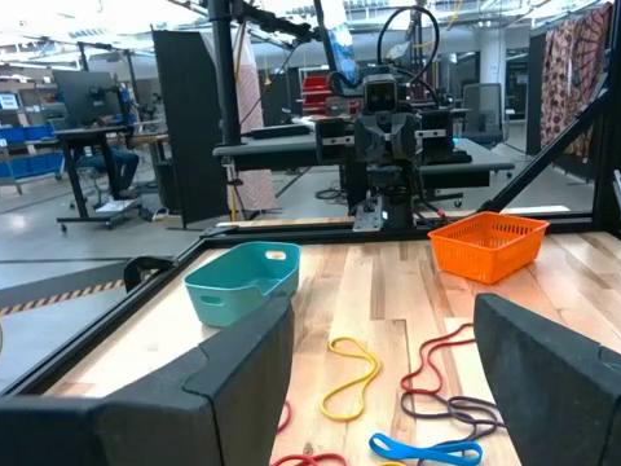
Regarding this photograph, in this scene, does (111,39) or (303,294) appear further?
(111,39)

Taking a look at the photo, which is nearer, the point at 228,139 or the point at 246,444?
the point at 246,444

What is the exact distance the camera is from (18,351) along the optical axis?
2.32m

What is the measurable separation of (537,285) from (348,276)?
0.26 metres

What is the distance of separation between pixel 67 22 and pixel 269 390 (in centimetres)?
567.5

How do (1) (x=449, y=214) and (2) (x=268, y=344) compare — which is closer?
(2) (x=268, y=344)

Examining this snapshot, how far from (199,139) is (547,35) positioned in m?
3.98

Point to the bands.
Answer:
[352, 386]

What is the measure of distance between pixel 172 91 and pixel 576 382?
145.16 inches

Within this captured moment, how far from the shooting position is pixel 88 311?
271.1cm

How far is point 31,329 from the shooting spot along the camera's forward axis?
254.1cm

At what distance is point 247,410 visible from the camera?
73 millimetres

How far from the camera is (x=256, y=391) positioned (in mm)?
77

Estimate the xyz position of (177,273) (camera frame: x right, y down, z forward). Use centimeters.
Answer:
(-21.1, 6.5, 69.4)

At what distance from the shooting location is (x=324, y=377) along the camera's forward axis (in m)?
0.40

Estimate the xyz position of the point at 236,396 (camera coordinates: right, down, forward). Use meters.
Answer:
(-0.012, 0.026, 0.067)

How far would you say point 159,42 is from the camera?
3.28 meters

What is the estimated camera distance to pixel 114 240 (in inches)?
158.69
